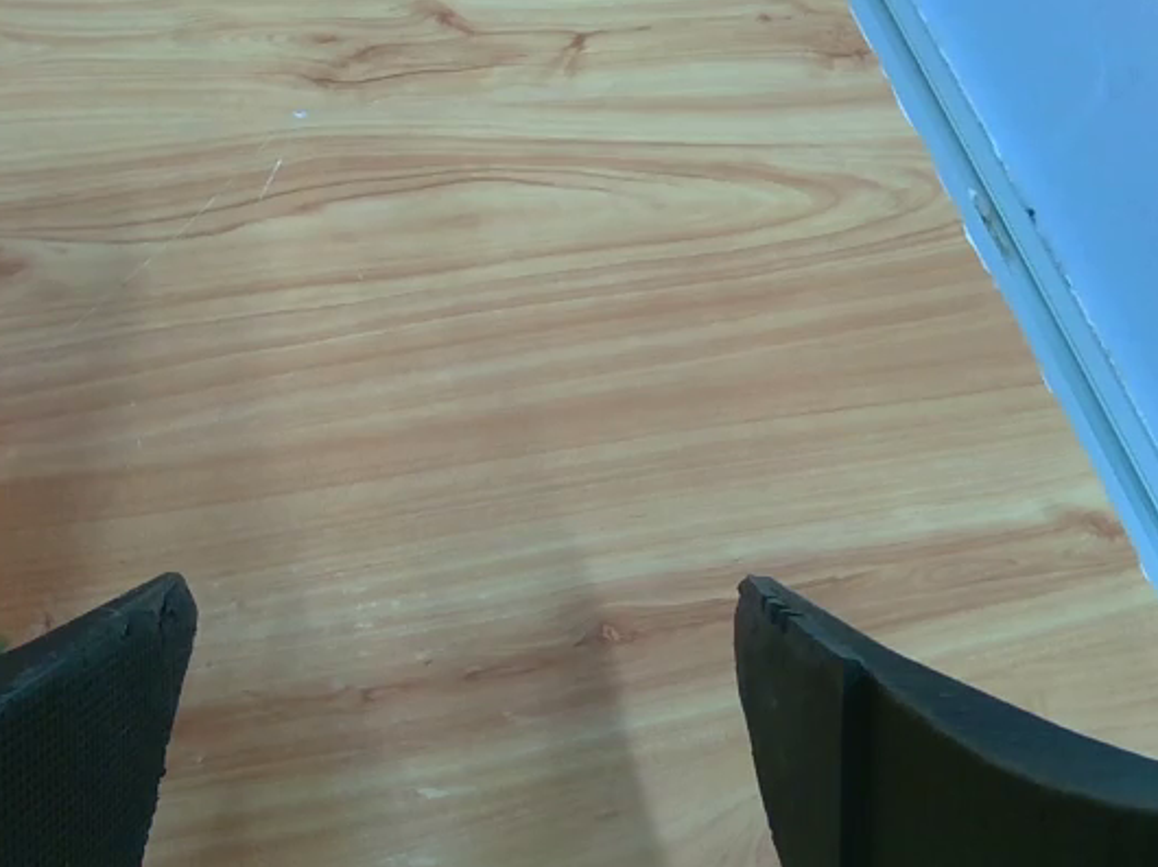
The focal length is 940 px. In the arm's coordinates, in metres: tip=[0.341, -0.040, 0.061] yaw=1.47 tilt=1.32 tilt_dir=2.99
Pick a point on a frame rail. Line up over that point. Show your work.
Frame rail: pixel (1093, 374)
Where the gripper would land: (426, 678)
Error right in the picture ≈ 0.232 m
Error up in the picture ≈ 0.126 m
Picture right, in the arm's axes = (cos(yaw), sin(yaw)) = (cos(1.47), sin(1.47)) = (0.101, 0.995)
Picture up, in the arm's axes = (-sin(yaw), cos(yaw)) = (-0.995, 0.101)
Move = error right × picture right + error up × picture up = 0.232 × (0.101, 0.995) + 0.126 × (-0.995, 0.101) = (-0.102, 0.244) m
New position = tip + move = (0.341, -0.040) + (-0.102, 0.244) = (0.239, 0.204) m
Distance to move = √((-0.102)² + 0.244²) = 0.264 m
Lined up before the move (within 0.02 m)? 0.264 ≥ 0.02, so no
